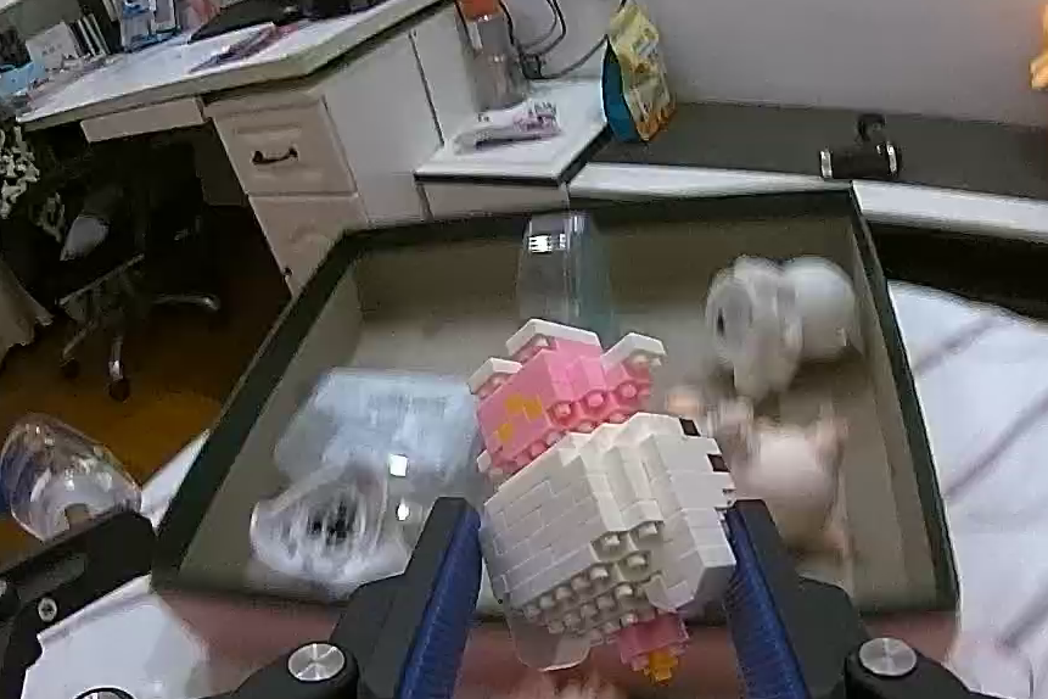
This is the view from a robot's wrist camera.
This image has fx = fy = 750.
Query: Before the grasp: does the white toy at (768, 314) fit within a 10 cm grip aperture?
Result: yes
